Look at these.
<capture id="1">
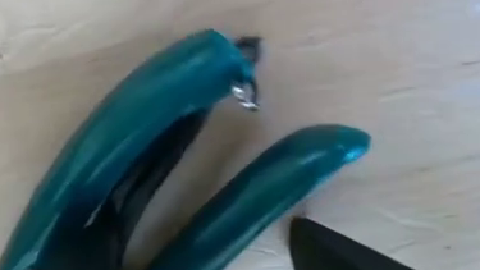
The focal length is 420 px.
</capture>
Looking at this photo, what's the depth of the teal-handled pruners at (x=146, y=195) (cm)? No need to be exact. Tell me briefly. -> About 9 cm.
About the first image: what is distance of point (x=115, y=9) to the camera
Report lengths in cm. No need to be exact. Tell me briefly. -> It's roughly 9 cm from the lens.
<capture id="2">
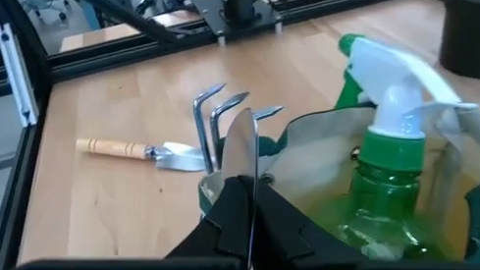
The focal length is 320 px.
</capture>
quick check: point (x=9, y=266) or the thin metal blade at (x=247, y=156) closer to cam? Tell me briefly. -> Pretty sure it's the thin metal blade at (x=247, y=156).
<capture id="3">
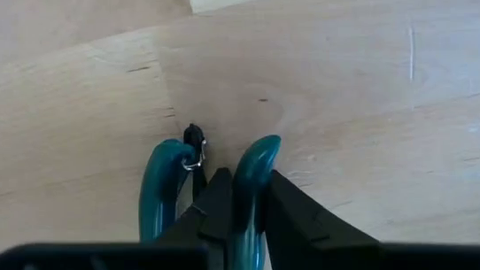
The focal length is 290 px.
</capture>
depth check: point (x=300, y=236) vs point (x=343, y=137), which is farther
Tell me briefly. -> That's point (x=343, y=137).
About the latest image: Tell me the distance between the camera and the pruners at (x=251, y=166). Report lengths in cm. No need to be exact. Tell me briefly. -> Around 9 cm.
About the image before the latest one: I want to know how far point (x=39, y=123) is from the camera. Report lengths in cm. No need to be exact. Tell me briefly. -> Point (x=39, y=123) sits about 44 cm away.
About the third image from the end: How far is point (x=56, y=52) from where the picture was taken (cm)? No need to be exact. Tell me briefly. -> Looks like 9 cm.
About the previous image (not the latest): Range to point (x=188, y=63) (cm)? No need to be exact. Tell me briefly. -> It's 53 cm away.
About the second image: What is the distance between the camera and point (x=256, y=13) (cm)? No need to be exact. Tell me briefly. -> Close to 58 cm.
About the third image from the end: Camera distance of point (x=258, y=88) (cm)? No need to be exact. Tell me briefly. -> Estimated at 9 cm.
